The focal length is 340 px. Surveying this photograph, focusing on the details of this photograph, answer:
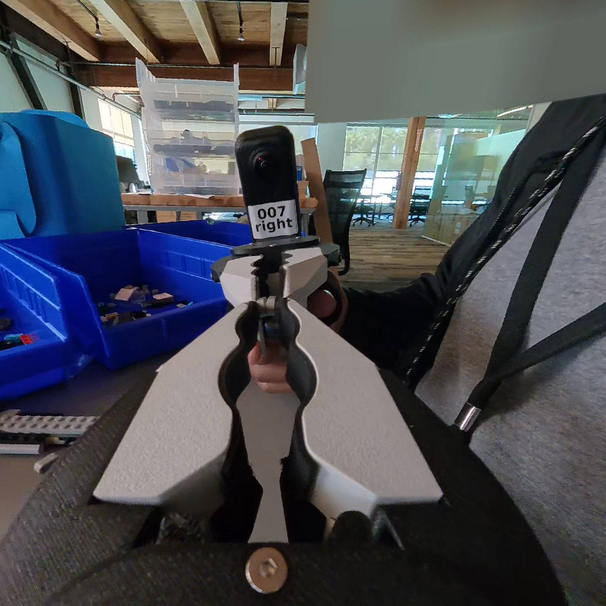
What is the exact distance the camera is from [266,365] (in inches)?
10.44

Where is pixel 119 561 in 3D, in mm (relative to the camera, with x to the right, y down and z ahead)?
(-28, 39, 44)

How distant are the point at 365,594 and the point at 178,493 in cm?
3.6

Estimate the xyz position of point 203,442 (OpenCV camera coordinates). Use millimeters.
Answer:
(-22, 31, 69)

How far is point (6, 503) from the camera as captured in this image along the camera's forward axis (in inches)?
6.86

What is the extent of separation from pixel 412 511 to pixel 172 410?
0.056m

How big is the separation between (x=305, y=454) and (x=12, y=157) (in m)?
0.590

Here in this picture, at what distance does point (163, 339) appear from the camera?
0.351 m

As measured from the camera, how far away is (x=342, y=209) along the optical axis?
7.521 feet

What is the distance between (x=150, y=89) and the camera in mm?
1513

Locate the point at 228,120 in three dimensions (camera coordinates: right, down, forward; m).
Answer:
(-0.357, -0.821, 1.628)

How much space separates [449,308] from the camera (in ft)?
0.977

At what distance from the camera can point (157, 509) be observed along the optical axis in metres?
0.056

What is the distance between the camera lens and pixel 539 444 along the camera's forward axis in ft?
0.562

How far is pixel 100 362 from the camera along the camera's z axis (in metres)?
0.330
